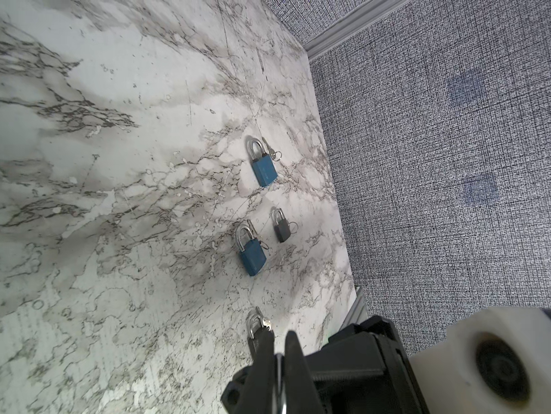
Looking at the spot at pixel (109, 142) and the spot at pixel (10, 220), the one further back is the spot at pixel (109, 142).
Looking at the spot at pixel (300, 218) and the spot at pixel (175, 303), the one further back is the spot at pixel (300, 218).
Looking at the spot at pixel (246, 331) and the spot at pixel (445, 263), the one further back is the spot at pixel (445, 263).
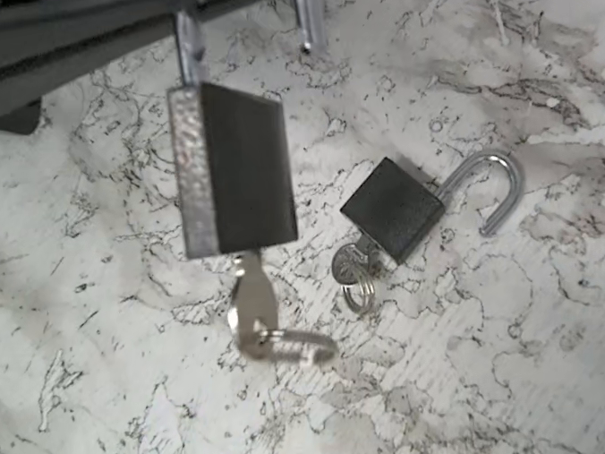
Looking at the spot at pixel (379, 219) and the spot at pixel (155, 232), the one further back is the spot at pixel (155, 232).
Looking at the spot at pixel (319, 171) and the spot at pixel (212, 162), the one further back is the spot at pixel (319, 171).
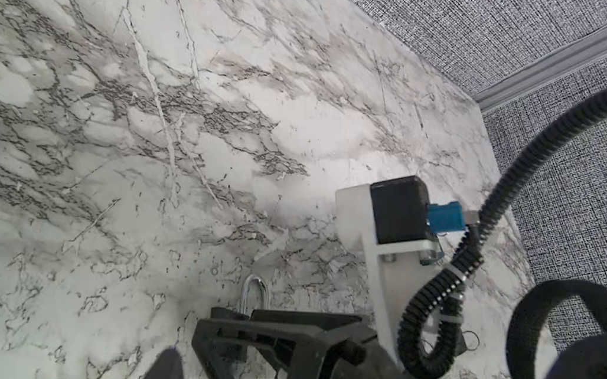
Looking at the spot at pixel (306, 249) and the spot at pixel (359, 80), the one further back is the spot at pixel (359, 80).
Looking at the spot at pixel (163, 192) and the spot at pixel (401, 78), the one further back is the spot at pixel (401, 78).
